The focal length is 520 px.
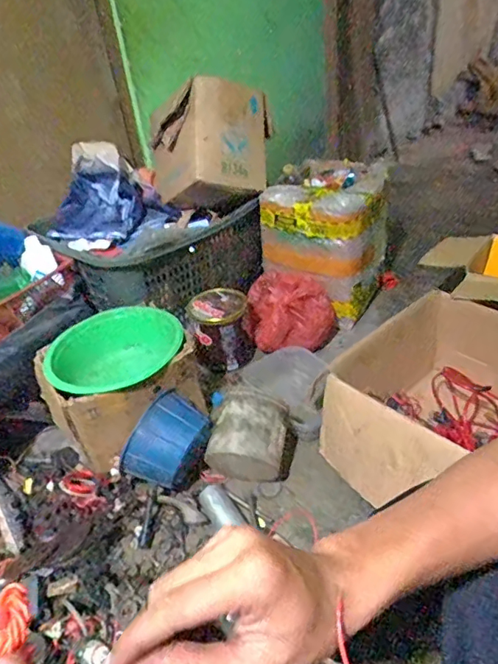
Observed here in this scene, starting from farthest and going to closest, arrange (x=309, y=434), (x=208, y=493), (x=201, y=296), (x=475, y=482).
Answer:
(x=201, y=296), (x=309, y=434), (x=208, y=493), (x=475, y=482)

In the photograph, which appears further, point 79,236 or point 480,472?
point 79,236

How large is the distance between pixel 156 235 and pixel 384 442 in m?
0.632

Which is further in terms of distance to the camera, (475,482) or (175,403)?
(175,403)

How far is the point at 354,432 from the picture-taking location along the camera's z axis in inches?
33.32

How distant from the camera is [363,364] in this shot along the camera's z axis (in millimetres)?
1152

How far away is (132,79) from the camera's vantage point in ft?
4.803

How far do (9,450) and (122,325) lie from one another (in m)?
0.331

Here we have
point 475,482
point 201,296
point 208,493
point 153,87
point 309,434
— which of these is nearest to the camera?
point 475,482

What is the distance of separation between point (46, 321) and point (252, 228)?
1.784 feet

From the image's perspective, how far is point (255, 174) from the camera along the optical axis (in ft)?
4.248

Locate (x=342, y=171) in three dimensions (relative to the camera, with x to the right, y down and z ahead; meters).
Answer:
(0.244, -0.417, 1.342)

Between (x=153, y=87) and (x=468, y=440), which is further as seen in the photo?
(x=153, y=87)

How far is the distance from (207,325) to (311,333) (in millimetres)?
261

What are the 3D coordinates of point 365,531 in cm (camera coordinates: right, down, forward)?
(7.3, 12.5, 32.3)

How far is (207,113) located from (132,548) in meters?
0.950

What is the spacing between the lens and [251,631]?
0.259 m

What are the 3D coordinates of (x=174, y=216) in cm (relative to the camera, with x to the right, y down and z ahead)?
(-19.7, -30.7, 137.4)

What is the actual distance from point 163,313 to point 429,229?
713 millimetres

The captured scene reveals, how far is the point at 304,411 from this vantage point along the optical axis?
44.76 inches

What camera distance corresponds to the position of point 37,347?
110.2 cm

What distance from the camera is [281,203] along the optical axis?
1.275m

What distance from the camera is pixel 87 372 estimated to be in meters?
1.073
